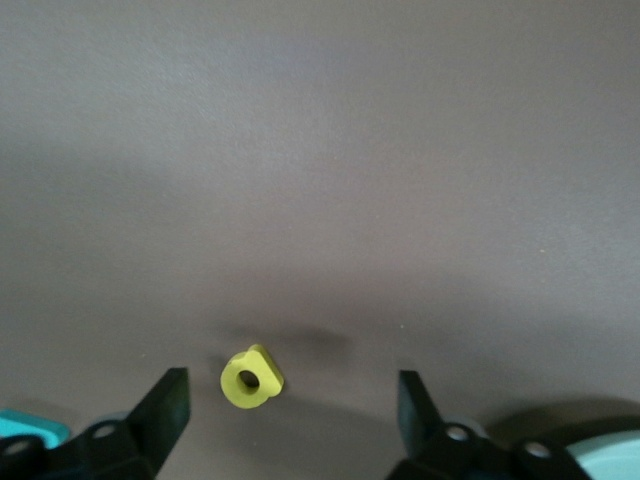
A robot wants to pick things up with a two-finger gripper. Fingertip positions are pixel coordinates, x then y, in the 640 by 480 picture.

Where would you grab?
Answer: [[205, 355], [300, 400]]

